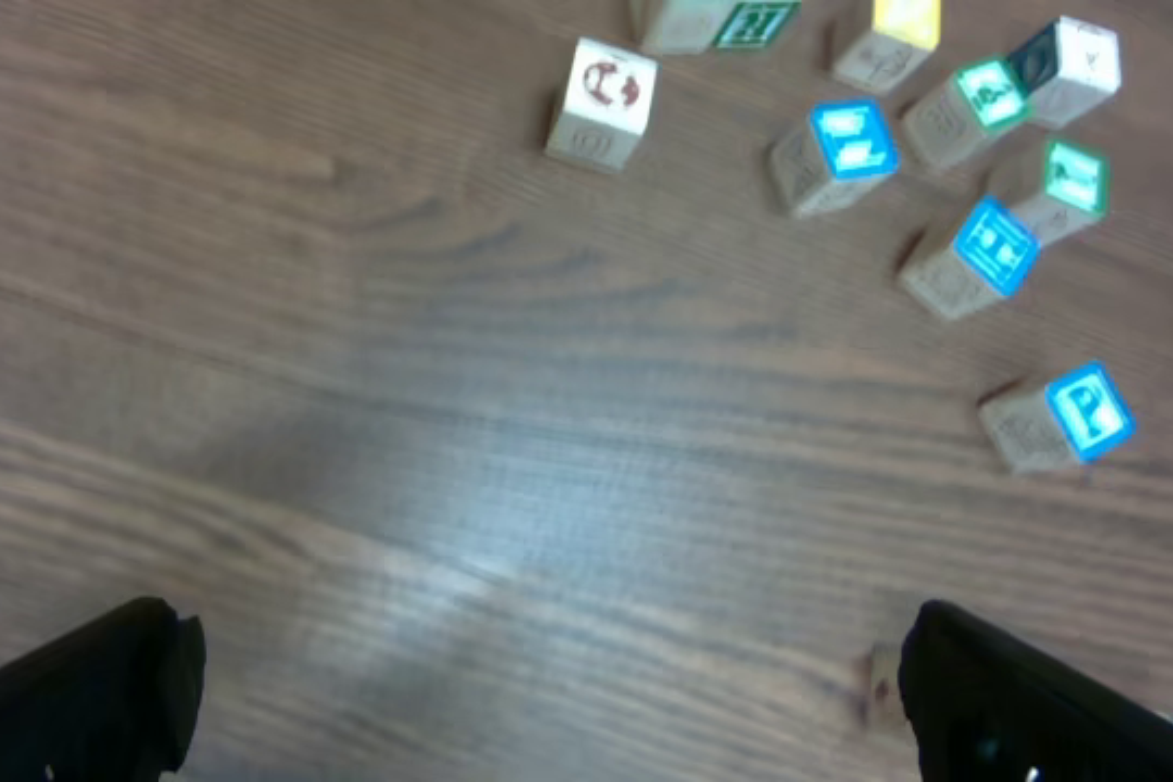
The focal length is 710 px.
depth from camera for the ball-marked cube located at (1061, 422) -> 258 millimetres.
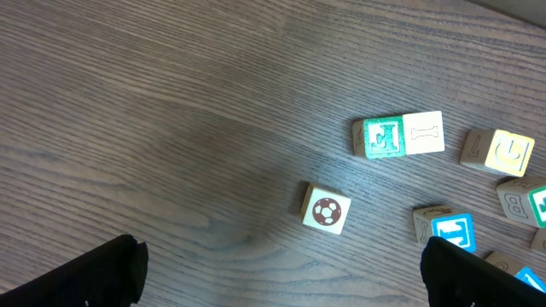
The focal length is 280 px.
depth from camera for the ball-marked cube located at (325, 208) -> 211 millimetres.
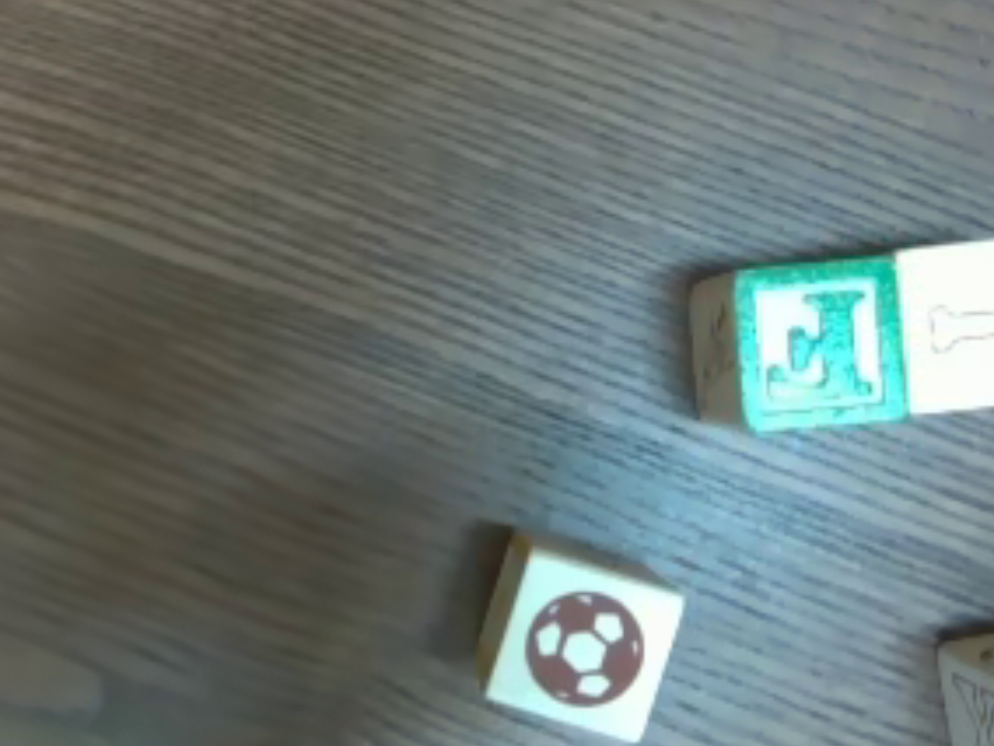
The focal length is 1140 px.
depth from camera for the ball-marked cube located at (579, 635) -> 211 millimetres.
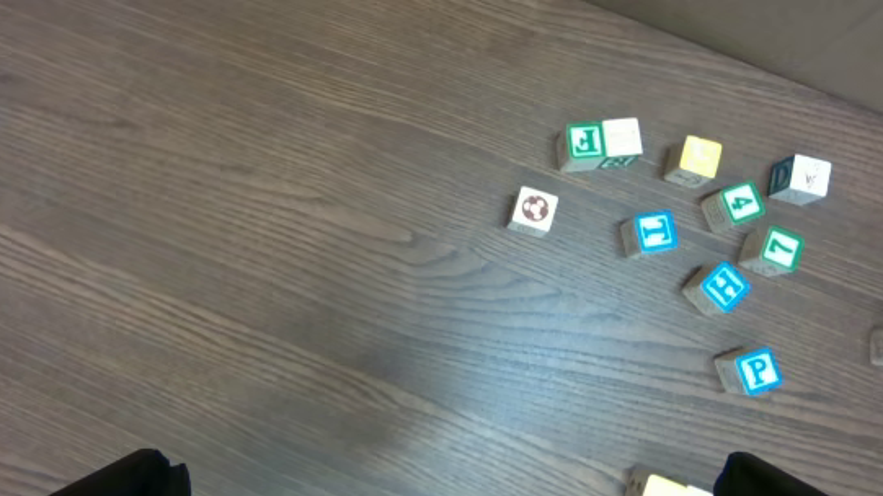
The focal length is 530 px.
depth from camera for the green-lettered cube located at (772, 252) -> 423 millimetres.
